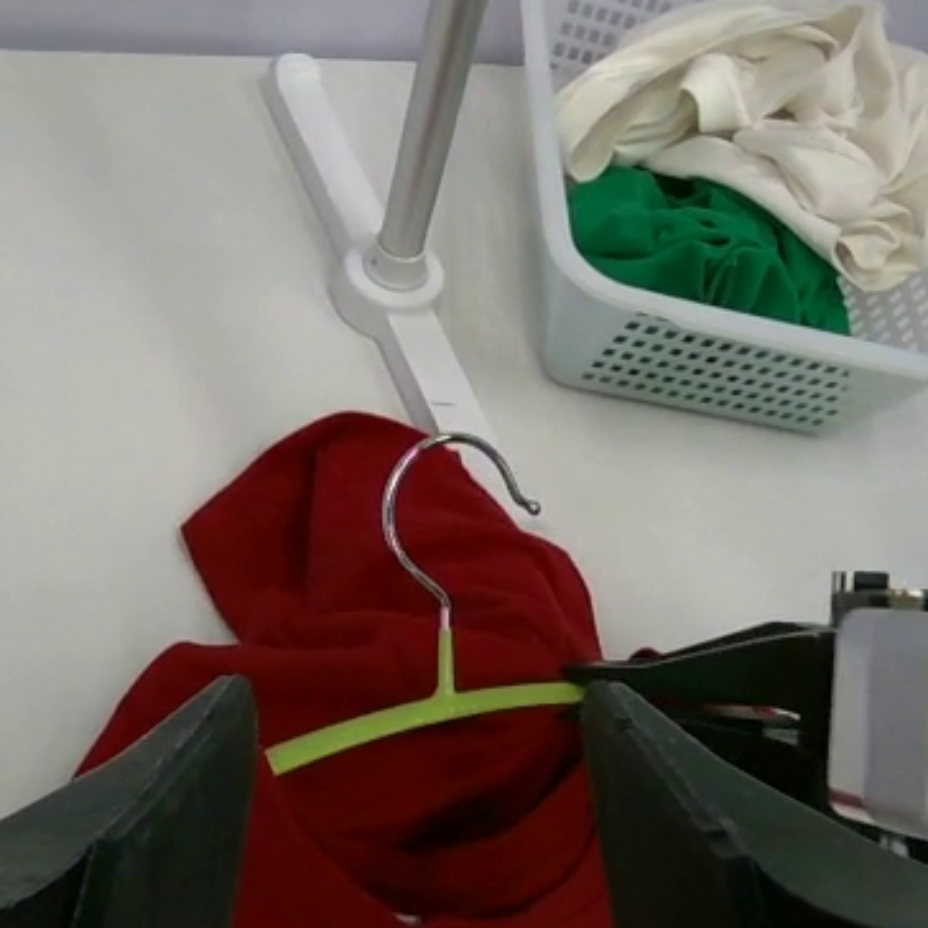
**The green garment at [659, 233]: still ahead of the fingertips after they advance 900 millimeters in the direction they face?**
no

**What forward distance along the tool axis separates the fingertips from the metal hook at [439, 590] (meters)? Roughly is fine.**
approx. 0.14 meters

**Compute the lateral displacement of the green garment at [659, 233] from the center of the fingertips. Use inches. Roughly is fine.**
4 inches right

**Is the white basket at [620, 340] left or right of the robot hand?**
right

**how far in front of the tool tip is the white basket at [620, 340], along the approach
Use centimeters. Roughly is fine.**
approx. 34 centimeters

